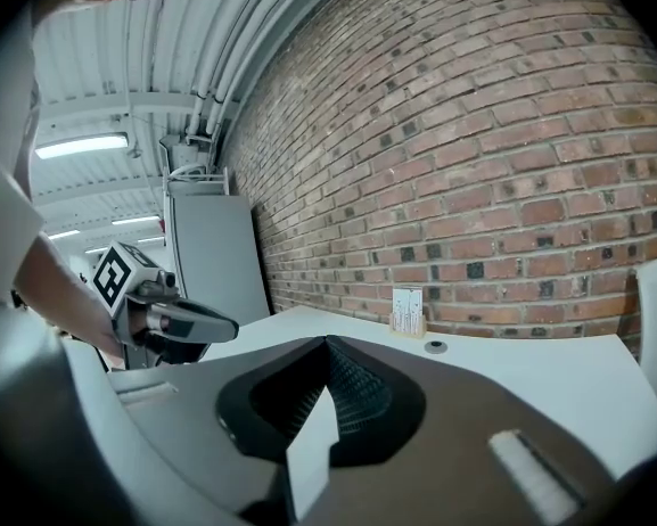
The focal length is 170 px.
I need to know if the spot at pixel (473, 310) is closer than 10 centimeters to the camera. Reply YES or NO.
NO
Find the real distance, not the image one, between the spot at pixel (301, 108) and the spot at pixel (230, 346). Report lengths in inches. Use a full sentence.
Measured point to point, the spot at pixel (301, 108) and the spot at pixel (230, 346) are 43.5 inches apart.
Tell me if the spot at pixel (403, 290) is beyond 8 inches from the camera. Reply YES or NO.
YES
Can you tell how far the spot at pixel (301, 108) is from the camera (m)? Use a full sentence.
The spot at pixel (301, 108) has a depth from the camera of 0.662 meters.
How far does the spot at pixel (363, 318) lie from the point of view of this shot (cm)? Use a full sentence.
Relative to the camera, the spot at pixel (363, 318) sits at a depth of 65.0 centimeters.
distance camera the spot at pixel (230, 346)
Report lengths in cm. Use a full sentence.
Along the camera's viewing axis, the spot at pixel (230, 346) is 56.3 centimeters out.
